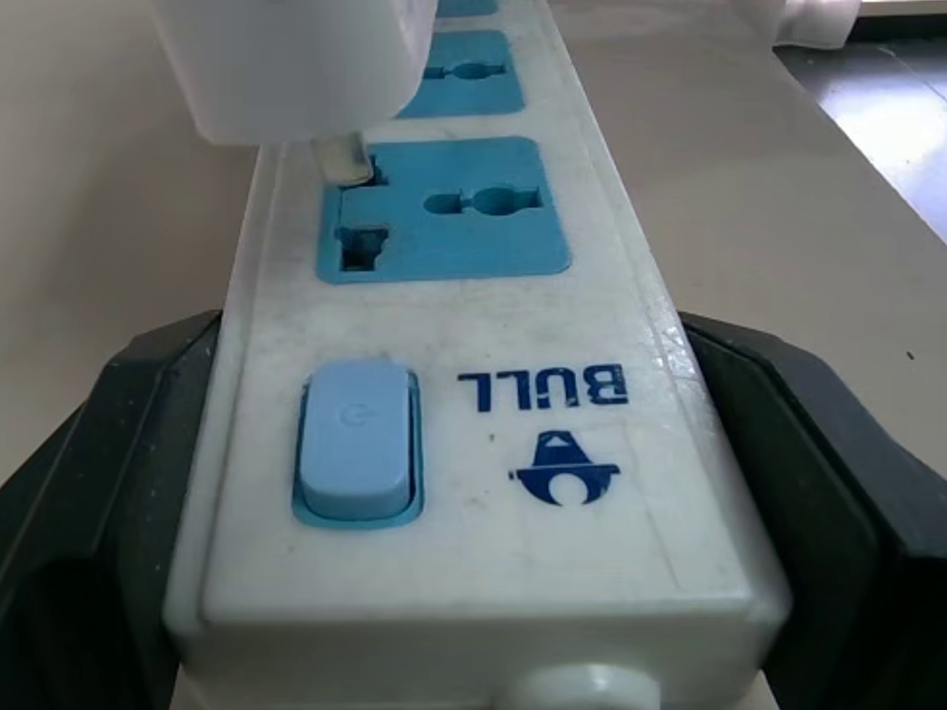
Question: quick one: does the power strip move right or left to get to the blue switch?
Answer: Left.

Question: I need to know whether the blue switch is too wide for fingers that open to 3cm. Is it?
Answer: No.

